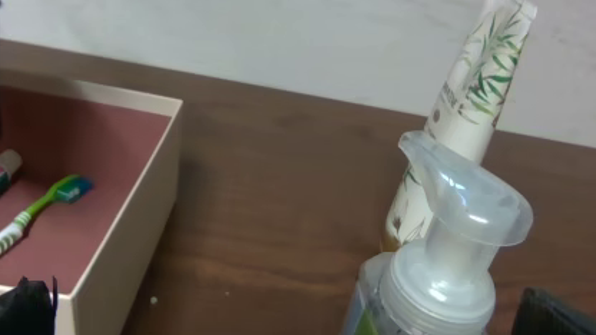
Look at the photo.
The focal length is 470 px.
### The spot at (224, 282) or the spot at (225, 208), which one's closer?
[A] the spot at (225, 208)
[B] the spot at (224, 282)
[B]

### distance camera the spot at (351, 125)
[A] 22.1 inches
[B] 41.1 inches
[C] 76.3 inches
[A]

### Please report the distance between the lens and the spot at (65, 62).
[A] 39.1 inches
[B] 22.1 inches
[B]

### how far away is the spot at (275, 172) from the camera in this shot
[A] 33.4 inches
[B] 4.9 inches
[C] 17.6 inches
[D] 9.3 inches
[C]

### Find the distance between the spot at (373, 130) and the camera.
[A] 21.9 inches
[B] 32.6 inches
[A]

### Depth estimate for the spot at (570, 265), please.
[A] 16.1 inches
[B] 7.3 inches
[C] 24.0 inches
[D] 10.8 inches
[A]

### distance from the spot at (225, 208) to the spot at (373, 130)?
[A] 9.5 inches
[B] 5.2 inches
[A]

